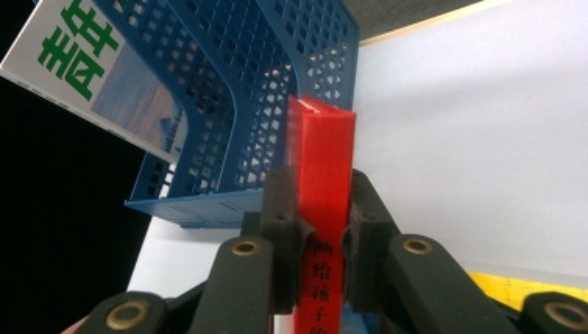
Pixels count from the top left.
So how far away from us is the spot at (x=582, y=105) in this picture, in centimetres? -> Approximately 25.6 cm.
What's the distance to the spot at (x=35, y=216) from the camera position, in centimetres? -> Approximately 88.1 cm.
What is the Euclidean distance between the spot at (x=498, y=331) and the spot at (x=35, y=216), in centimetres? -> Approximately 111.1 cm.
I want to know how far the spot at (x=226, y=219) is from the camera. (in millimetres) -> Approximately 383 mm.
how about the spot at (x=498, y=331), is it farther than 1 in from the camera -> Yes.
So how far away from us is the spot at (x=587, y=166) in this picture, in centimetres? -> Approximately 23.9 cm.
